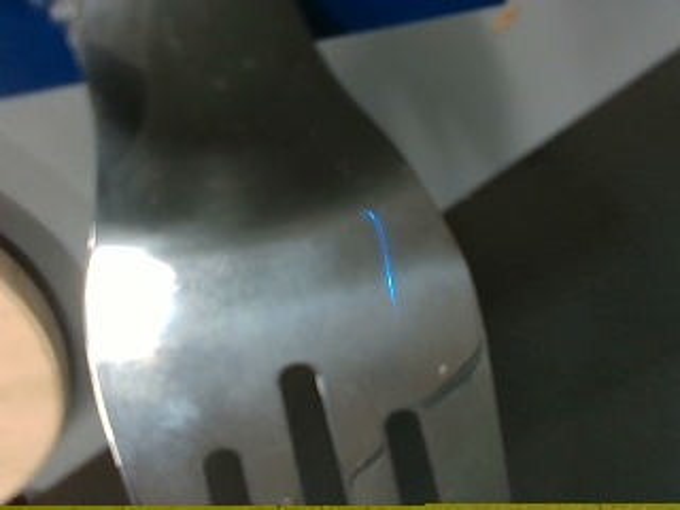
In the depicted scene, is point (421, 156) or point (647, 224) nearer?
point (421, 156)

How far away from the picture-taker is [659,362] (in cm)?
27.2

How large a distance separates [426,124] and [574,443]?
17.9 cm

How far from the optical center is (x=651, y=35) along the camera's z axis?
0.143 meters

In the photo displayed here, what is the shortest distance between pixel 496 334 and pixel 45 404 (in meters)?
0.228

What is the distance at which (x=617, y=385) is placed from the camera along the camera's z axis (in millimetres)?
275

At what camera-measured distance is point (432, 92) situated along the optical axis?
5.59 inches

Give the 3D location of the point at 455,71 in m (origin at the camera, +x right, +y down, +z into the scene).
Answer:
(0.023, -0.039, 0.141)

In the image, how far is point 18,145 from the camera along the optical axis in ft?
0.442

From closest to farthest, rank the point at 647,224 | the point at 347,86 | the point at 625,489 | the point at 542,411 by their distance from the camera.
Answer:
the point at 347,86, the point at 625,489, the point at 542,411, the point at 647,224

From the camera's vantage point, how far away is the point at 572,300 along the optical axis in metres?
0.315

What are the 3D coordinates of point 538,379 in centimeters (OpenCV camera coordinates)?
(8.6, 5.8, 29.8)

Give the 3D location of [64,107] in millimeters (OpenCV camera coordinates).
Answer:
(-57, -29, 131)

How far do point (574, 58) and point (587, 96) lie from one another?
0.034 feet

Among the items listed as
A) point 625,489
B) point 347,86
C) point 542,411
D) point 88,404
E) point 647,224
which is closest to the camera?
point 347,86

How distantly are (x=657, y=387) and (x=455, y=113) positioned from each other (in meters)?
0.179

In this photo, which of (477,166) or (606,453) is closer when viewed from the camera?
(477,166)

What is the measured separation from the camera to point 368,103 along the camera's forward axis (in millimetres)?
141

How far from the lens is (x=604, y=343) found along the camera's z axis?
292mm

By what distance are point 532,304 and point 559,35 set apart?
20.5cm

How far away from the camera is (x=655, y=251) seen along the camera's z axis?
308 mm

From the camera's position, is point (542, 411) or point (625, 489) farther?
point (542, 411)

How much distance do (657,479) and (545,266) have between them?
11.7cm
